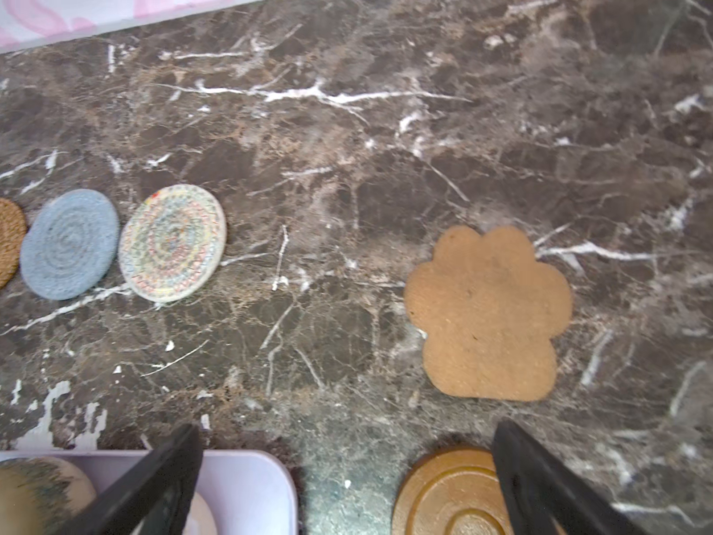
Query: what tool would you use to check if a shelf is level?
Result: a spirit level
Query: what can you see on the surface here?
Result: round coasters, a flower-shaped piece, a tray, a brown disc
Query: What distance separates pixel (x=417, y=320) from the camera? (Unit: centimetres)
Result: 23.2
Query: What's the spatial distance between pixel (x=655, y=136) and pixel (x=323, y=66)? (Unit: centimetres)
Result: 28.9
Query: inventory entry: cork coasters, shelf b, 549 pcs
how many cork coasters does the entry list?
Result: 549 pcs
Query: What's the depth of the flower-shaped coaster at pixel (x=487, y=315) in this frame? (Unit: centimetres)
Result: 22.8
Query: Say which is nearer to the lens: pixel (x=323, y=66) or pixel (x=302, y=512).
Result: pixel (x=302, y=512)
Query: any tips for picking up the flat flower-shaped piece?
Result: grip it gently by its edges, since it's lying flat and looks thin.
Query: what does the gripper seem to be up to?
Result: probably picking up or sorting coasters
